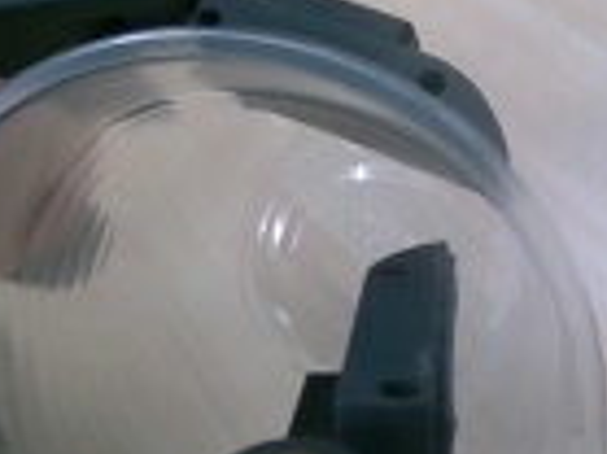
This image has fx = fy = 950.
1. Depth reading at pixel 438,329 (cm)? A rough figure will do.
9 centimeters
2. Can you tell how far pixel 521,106 is from the camera (cm)? A rough figure will do.
23 centimeters
3. I want to know how far pixel 312,2 is from the camera. Use cm. A rough figure will do.
11 centimeters
4. What's the depth of pixel 565,106 in this frame (cm)? A rough figure will do.
22 centimeters
5. What's the z-distance of pixel 233,24 from the camera (cm)? A rough figure will do.
11 centimeters
